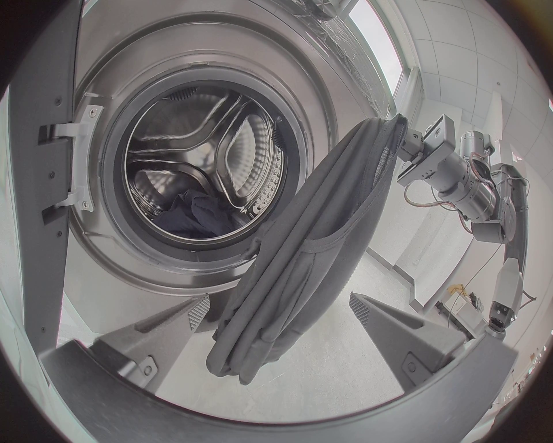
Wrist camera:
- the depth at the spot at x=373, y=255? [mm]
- It's about 2041 mm away.
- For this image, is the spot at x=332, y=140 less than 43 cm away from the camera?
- yes
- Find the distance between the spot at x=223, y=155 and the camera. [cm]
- I'd estimate 42.1 cm.
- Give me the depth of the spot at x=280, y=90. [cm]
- 16.3 cm or so.
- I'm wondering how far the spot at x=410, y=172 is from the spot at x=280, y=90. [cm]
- Roughly 20.7 cm.
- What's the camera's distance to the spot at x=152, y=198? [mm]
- It's 388 mm away.
